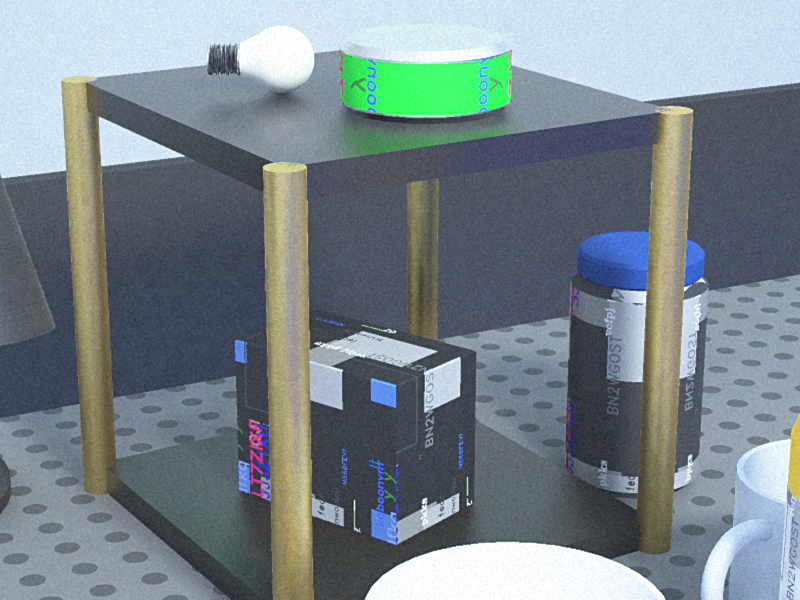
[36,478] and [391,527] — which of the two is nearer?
[391,527]

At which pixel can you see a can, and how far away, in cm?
(425,73), 87.3 cm

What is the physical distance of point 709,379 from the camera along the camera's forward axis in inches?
48.45

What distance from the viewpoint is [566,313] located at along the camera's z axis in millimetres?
1558

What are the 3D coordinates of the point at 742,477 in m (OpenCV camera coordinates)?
(0.161, 0.083, 0.868)

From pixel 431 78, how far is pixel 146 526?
0.308 metres

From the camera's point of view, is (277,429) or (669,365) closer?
(277,429)

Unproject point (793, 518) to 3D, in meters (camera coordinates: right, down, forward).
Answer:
(0.165, 0.092, 0.775)

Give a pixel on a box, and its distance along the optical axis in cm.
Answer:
(370, 425), 94.4 cm

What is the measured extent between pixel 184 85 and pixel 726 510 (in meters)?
0.380

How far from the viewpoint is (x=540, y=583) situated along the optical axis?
88.9 centimetres

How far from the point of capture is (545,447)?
1119 mm

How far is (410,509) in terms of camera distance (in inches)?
37.67

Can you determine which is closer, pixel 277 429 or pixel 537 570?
pixel 277 429

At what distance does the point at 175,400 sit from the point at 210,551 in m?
0.259

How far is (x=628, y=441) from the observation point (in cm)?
103.1

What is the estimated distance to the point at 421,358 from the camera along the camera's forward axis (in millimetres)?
964

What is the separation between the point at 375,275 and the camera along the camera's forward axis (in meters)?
1.458

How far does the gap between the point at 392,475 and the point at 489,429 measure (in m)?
0.173
